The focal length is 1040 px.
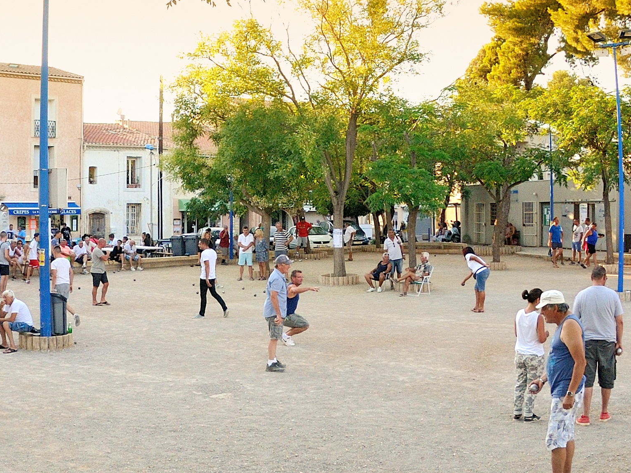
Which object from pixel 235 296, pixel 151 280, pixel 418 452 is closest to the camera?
pixel 418 452

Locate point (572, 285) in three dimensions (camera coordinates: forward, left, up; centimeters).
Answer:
(2908, -672, -125)

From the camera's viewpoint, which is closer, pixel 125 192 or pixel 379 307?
pixel 379 307

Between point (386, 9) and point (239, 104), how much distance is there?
265 inches

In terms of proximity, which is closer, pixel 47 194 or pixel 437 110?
pixel 47 194

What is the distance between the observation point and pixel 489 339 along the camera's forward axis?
56.1 ft

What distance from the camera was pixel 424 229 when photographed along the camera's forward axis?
2436 inches

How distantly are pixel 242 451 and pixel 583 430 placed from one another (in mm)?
3193

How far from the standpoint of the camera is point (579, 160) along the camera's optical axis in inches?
1437

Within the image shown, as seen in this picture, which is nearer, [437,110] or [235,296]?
[235,296]

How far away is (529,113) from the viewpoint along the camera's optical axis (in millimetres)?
35636

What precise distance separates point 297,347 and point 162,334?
2.94 meters

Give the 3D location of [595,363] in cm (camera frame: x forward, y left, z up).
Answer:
(1048, -262, -119)

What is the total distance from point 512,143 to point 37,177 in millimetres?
22507

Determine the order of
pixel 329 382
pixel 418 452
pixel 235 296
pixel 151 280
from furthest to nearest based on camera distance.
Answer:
pixel 151 280
pixel 235 296
pixel 329 382
pixel 418 452

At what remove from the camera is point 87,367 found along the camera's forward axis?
14.2m

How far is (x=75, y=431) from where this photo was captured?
10233mm

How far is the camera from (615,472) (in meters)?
8.57

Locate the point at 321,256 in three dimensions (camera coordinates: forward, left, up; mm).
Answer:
(44316, -145, -788)

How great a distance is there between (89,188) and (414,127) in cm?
2584

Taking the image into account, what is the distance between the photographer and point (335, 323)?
19467 millimetres

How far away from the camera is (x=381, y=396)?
1210 centimetres

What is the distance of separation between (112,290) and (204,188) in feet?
43.8
